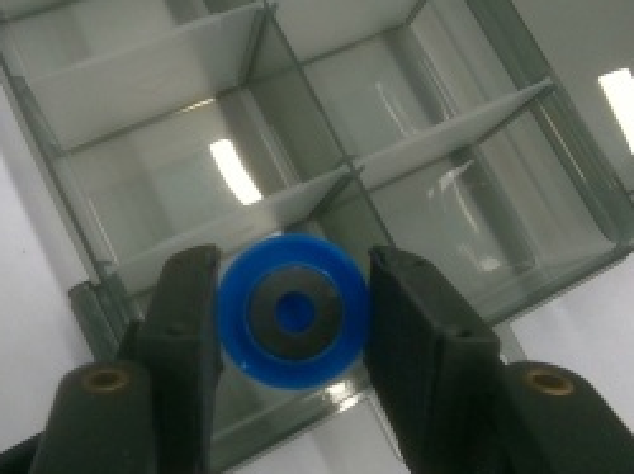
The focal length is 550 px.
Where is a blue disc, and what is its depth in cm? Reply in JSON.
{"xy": [282, 252], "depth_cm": 8.8}
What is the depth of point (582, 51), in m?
0.199
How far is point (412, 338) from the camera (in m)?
0.075
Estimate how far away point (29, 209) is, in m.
0.161
